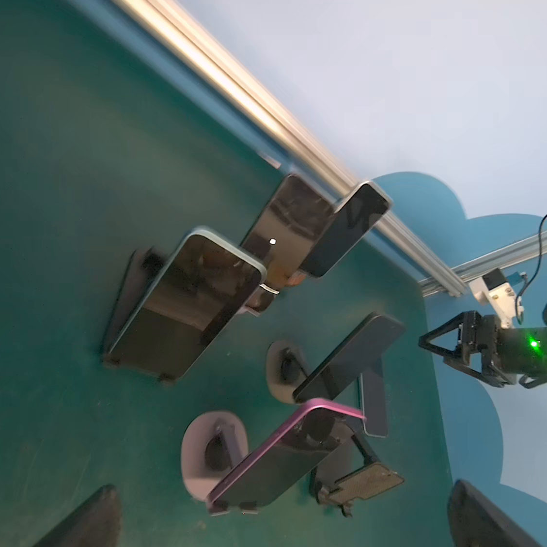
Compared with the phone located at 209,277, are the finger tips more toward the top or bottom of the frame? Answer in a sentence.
The finger tips are nearer the bottom of the frame than the phone located at 209,277.
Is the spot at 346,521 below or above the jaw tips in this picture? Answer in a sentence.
In the picture, the spot at 346,521 is below the jaw tips.
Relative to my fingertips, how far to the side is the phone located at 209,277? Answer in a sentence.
The left/right gap between the gripper fingers and the phone located at 209,277 measures 6cm to the left.
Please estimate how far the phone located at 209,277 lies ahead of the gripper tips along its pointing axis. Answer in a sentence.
For the fingertips to be even with the phone located at 209,277, the arm must advance 18cm.
